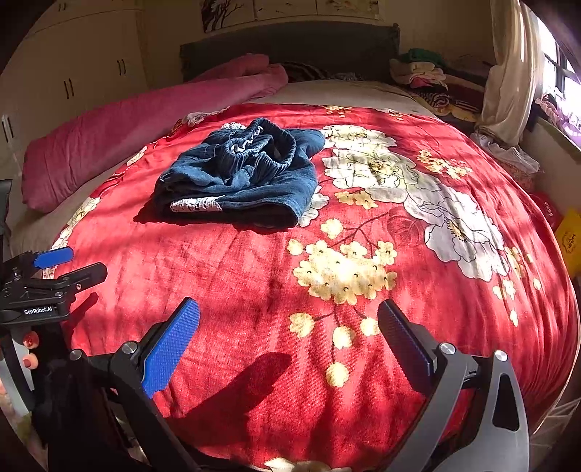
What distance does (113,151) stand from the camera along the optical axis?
1.581ft

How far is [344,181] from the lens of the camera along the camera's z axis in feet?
0.886

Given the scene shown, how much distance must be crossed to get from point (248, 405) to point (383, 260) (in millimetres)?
160

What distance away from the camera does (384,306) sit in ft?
0.340

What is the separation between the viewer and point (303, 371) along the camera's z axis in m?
0.130

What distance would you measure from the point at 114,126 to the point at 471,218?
0.860 m

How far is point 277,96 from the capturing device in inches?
34.24

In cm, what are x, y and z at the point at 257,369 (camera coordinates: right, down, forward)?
(-2.1, 8.9, 13.3)

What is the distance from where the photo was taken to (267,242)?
0.203 meters

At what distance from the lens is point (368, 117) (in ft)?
1.623

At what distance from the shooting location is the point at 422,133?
1.370 ft

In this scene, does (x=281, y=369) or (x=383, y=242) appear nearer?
(x=281, y=369)

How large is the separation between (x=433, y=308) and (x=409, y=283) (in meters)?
0.031

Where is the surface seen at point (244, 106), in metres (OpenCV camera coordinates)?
(-0.135, -0.409, 0.587)

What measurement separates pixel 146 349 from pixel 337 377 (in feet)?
0.381

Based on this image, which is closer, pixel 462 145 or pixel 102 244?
pixel 102 244

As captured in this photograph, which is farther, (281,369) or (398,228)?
(398,228)
